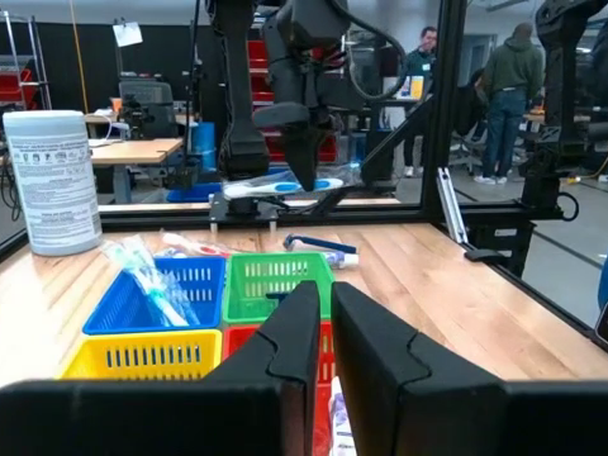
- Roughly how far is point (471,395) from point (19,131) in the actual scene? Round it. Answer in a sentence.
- I get 67 centimetres.
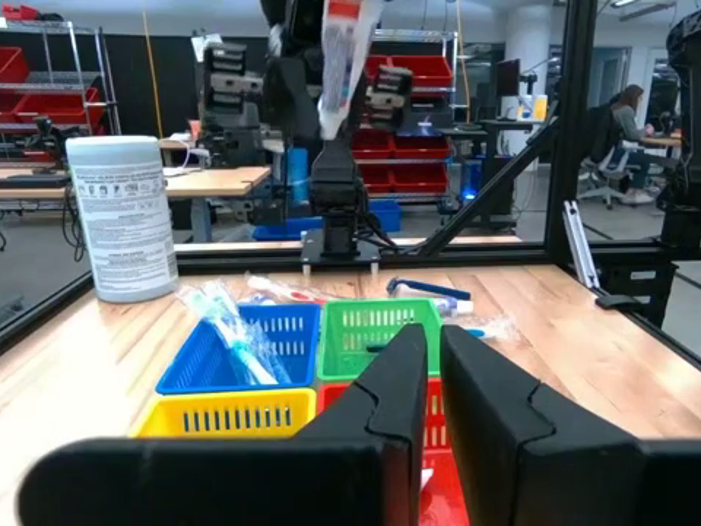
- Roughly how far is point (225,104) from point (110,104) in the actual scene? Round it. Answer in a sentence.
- I get 404 centimetres.
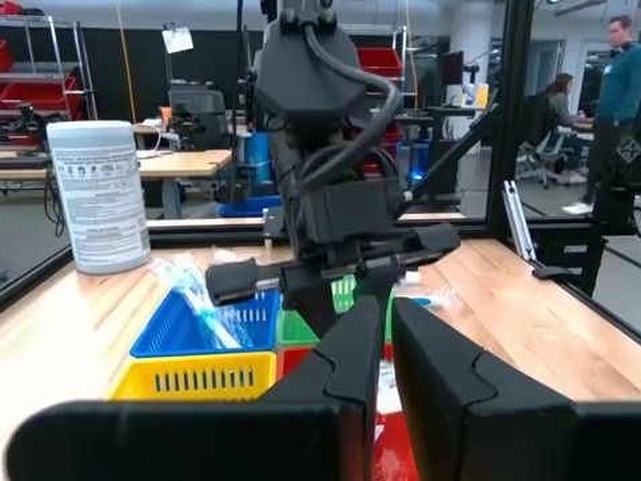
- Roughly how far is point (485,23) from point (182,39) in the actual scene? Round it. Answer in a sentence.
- I get 288 centimetres.
